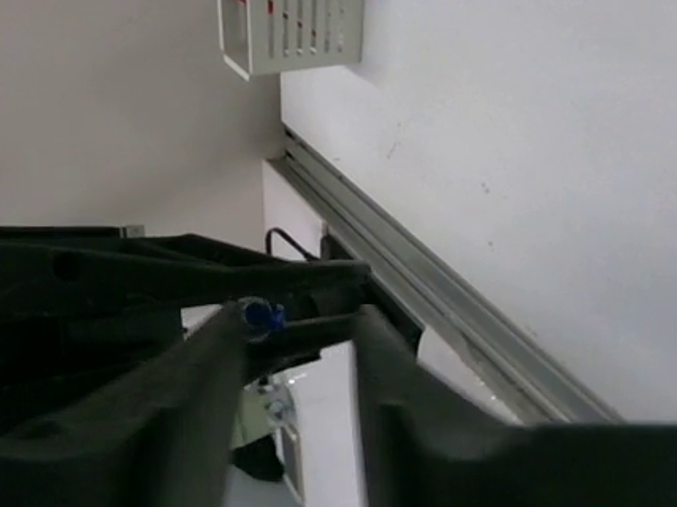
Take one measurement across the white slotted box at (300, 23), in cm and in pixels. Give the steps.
Actual size: about 13.1 cm
Endpoints: (219, 21), (362, 26)
Apparent size = sqrt((362 - 219)^2 + (26 - 21)^2) = 143 px
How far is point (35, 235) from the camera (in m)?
0.20
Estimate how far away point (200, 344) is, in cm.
11.7
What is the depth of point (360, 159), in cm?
60.6
